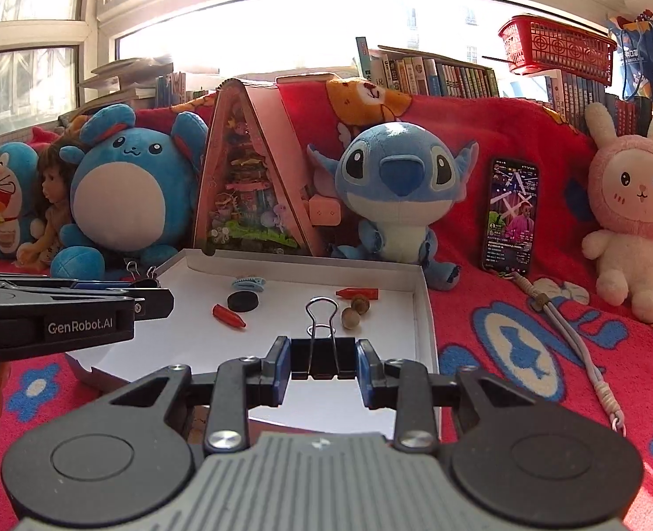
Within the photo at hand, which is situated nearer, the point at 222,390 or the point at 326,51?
the point at 222,390

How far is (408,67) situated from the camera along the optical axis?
438 millimetres

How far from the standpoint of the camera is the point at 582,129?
367 mm

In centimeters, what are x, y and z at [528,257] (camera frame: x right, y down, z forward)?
(28.5, -1.2, 40.1)

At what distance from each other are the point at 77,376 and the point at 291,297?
23.8cm

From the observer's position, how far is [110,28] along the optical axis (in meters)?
0.583

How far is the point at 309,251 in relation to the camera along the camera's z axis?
1.282 ft

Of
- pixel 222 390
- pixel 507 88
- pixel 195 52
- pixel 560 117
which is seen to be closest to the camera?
pixel 222 390

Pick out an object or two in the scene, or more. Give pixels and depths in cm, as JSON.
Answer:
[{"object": "binder clip", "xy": [323, 353], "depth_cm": 13.9}, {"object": "disc", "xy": [242, 301], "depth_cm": 33.8}, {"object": "tray", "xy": [425, 311], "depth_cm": 28.3}]

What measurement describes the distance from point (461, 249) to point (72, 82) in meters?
1.027

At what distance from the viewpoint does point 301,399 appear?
232mm

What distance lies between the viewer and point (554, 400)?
20.9cm

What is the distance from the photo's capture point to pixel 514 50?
40.2cm

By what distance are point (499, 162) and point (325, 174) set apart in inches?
9.70

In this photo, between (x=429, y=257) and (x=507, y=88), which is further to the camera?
(x=507, y=88)

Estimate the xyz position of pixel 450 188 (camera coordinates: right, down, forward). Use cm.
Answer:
(14.1, -8.7, 34.7)

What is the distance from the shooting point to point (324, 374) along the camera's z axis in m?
0.133

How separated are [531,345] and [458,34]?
0.550 meters
